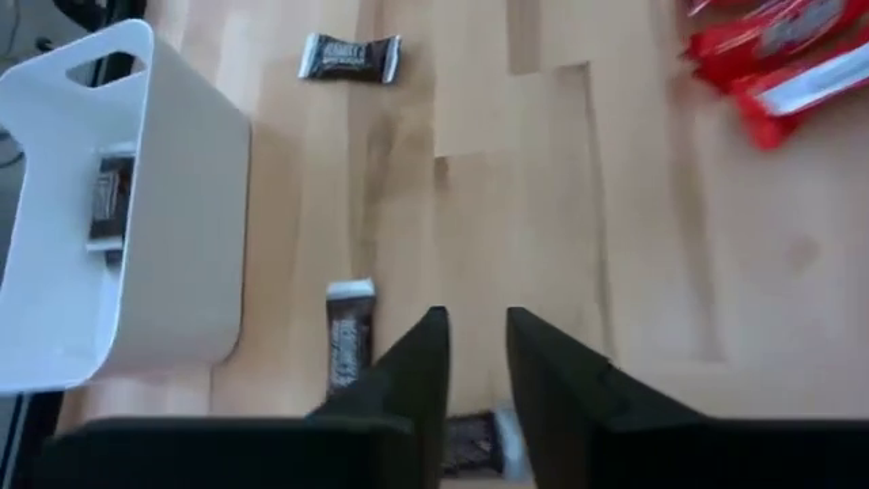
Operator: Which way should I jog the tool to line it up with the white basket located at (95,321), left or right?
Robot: Confirmed: left.
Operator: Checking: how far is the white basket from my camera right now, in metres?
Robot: It's about 0.301 m away.
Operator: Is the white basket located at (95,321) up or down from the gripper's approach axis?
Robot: It's down in the gripper's frame.
